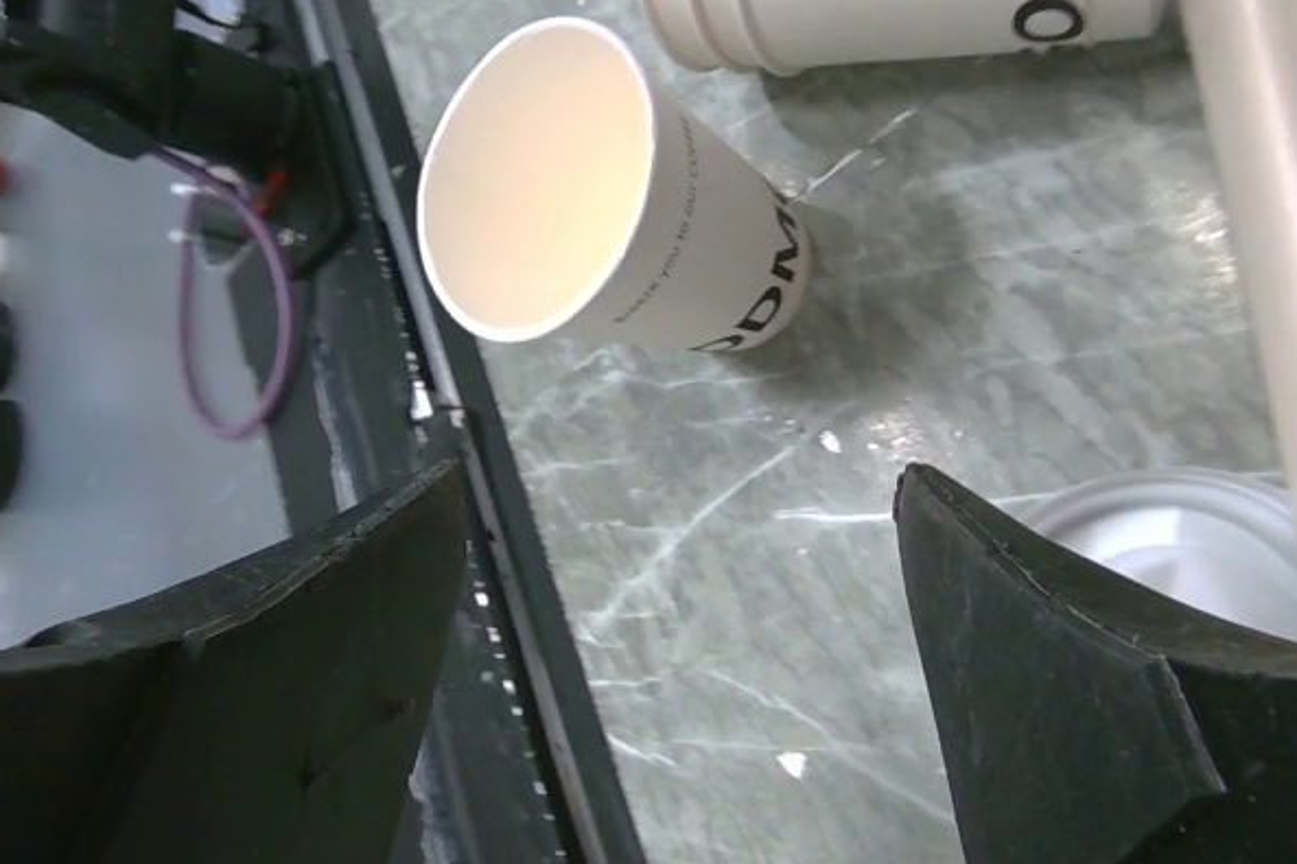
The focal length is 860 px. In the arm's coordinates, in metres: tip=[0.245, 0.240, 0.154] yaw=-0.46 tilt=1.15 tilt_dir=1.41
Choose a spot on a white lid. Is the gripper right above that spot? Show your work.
White lid: at (1208, 536)
Going straight down, the gripper lands at: (951, 511)
Offset right in the image ≈ 0.071 m
Offset up in the image ≈ -0.008 m
Image right, in the arm's axes = (cos(yaw), sin(yaw)) = (cos(-0.46), sin(-0.46)) = (0.896, -0.444)
Image up, in the arm's axes = (-sin(yaw), cos(yaw)) = (0.444, 0.896)
Move = offset right · image right + offset up · image up = 0.071 · (0.896, -0.444) + (-0.008) · (0.444, 0.896) = (0.060, -0.039) m
Target = tip + move = (0.245, 0.240) + (0.060, -0.039) = (0.305, 0.201) m
Distance to move = √(0.060² + (-0.039)²) = 0.072 m
Lined up (within 0.02 m)? 0.072 ≥ 0.02, so no
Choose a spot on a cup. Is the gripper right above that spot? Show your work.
Cup: at (587, 213)
Going straight down, the gripper lands at: (951, 511)
Offset right in the image ≈ -0.073 m
Offset up in the image ≈ 0.083 m
Image right, in the arm's axes = (cos(yaw), sin(yaw)) = (cos(-0.46), sin(-0.46)) = (0.896, -0.444)
Image up, in the arm's axes = (-sin(yaw), cos(yaw)) = (0.444, 0.896)
Move = offset right · image right + offset up · image up = -0.073 · (0.896, -0.444) + 0.083 · (0.444, 0.896) = (-0.029, 0.107) m
Target = tip + move = (0.245, 0.240) + (-0.029, 0.107) = (0.216, 0.347) m
Distance to move = √((-0.029)² + 0.107²) = 0.111 m
Lined up (within 0.02 m)? 0.111 ≥ 0.02, so no
